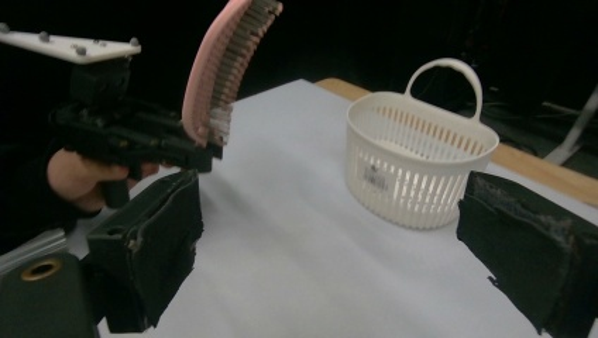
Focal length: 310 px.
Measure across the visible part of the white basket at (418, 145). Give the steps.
Physical span ≈ 16.0 cm
Opposite edges: (350, 189), (479, 121)
Span in the image = √((479 - 350)² + (189 - 121)²) = 146 px
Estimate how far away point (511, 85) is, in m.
1.68
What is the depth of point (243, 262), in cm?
31.7
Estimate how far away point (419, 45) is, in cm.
154.8
